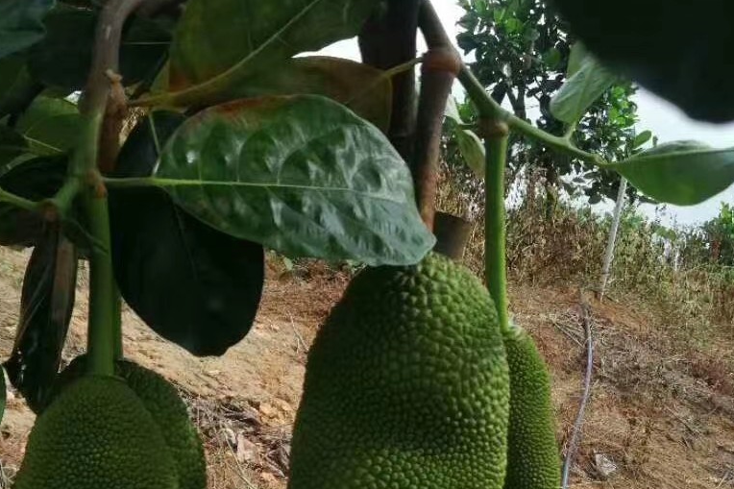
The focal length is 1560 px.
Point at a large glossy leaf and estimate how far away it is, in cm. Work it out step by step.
Pixel: (297, 181)
Opposite edges: (166, 143), (430, 232)
Span in the image = √((430 − 166)² + (232 − 143)²) = 279 px
Actual span ≈ 20.4 cm
Distance from the camera = focal length × actual span / span in the image = 1560 × 20.4 / 279 = 114.1 cm
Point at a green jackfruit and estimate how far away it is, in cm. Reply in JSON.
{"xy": [400, 444], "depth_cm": 129.5}
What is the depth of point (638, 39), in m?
0.695
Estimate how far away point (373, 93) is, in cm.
127.7
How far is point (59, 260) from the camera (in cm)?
128.1
